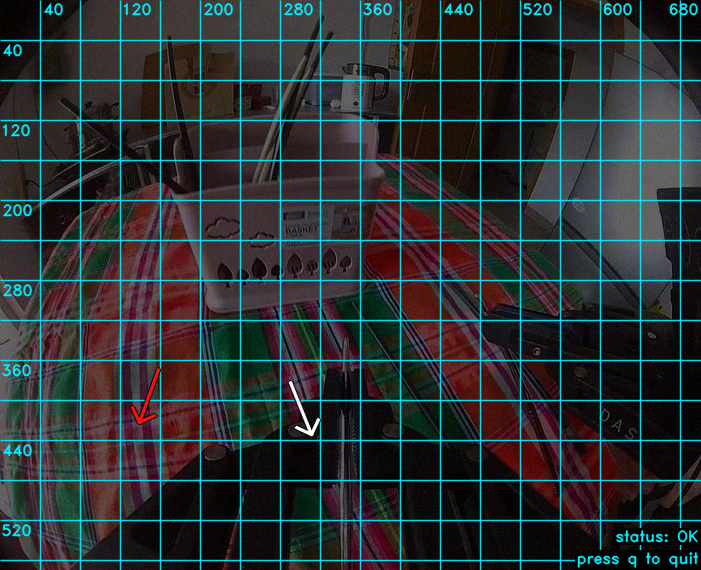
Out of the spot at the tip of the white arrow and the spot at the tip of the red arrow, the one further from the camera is the spot at the tip of the red arrow.
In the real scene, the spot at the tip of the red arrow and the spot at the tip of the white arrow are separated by 156 mm, point to point.
